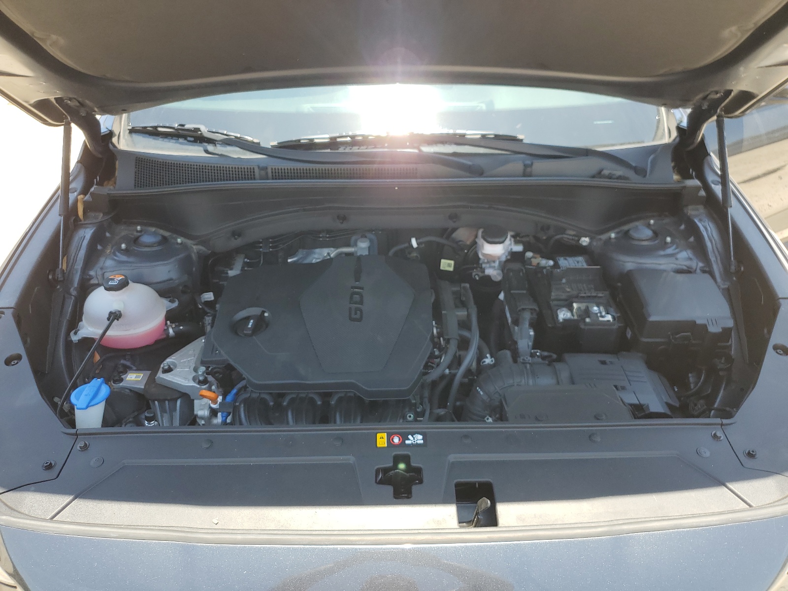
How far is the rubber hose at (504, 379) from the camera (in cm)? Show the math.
Endpoints: (461, 419), (567, 365)
Physical size ≈ 21.4 cm
Size in pixels = √((567 − 461)² + (419 − 365)²) = 119 px
Focal length ≈ 590 px
Distance from the camera = focal length × physical size / size in pixels = 590 × 21.4 / 119 = 106.1 cm
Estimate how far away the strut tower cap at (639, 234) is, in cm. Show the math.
Endpoints: (626, 234), (655, 234)
Physical size ≈ 6.9 cm
Size in pixels = 655 − 626 = 29 px
Distance from the camera = focal length × physical size / size in pixels = 590 × 6.9 / 29 = 140.4 cm
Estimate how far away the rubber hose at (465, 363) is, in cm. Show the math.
Endpoints: (475, 306), (450, 413)
Physical size ≈ 21.3 cm
Size in pixels = √((475 − 450)² + (413 − 306)²) = 110 px
Distance from the camera = focal length × physical size / size in pixels = 590 × 21.3 / 110 = 114.2 cm
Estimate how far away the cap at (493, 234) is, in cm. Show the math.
Endpoints: (481, 234), (508, 234)
Physical size ≈ 6.4 cm
Size in pixels = 508 − 481 = 27 px
Distance from the camera = focal length × physical size / size in pixels = 590 × 6.4 / 27 = 139.9 cm
